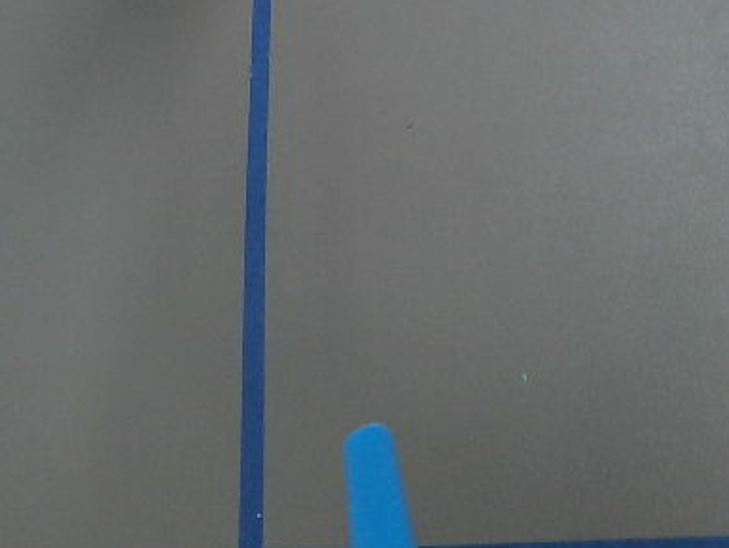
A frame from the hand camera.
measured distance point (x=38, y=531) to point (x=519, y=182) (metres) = 0.253
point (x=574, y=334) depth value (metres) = 0.349
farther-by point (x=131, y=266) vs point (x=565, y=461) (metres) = 0.074
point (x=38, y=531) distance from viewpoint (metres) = 0.370
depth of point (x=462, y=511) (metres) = 0.333
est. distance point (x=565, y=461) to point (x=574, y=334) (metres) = 0.049
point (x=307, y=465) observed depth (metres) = 0.353
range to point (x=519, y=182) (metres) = 0.377
